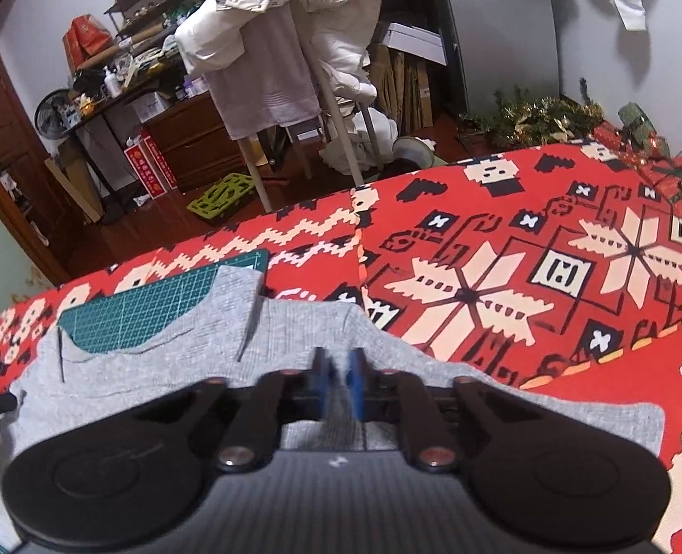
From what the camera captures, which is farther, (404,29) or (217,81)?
(404,29)

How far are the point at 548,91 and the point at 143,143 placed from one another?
7.225ft

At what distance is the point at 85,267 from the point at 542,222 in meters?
2.175

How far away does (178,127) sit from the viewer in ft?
5.036

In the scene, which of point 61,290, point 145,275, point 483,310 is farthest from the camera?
point 61,290

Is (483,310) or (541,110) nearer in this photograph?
(483,310)

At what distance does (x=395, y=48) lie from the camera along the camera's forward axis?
120.4 cm

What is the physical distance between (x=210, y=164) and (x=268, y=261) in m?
1.661

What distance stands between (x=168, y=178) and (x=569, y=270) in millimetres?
2124

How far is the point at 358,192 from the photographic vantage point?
0.985 feet

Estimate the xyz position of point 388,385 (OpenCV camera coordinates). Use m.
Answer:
(0.013, 0.031, 0.093)

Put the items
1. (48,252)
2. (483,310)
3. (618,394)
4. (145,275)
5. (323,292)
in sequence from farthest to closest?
1. (48,252)
2. (145,275)
3. (323,292)
4. (483,310)
5. (618,394)

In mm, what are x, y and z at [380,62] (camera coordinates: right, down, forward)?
(172, -931, 1273)

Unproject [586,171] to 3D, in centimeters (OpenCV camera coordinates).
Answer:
(21.4, -9.0, 23.2)

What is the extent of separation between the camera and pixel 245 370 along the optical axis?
189 millimetres

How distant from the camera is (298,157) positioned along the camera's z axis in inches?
62.44

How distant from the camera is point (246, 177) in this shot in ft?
4.882

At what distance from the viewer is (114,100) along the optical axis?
55.59 inches

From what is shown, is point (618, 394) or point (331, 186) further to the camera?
point (331, 186)

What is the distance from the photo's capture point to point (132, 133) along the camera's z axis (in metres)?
1.693

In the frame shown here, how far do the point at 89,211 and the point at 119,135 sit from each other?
0.633m

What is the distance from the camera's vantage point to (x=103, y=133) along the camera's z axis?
71.82 inches

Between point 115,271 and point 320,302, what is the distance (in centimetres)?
29.4
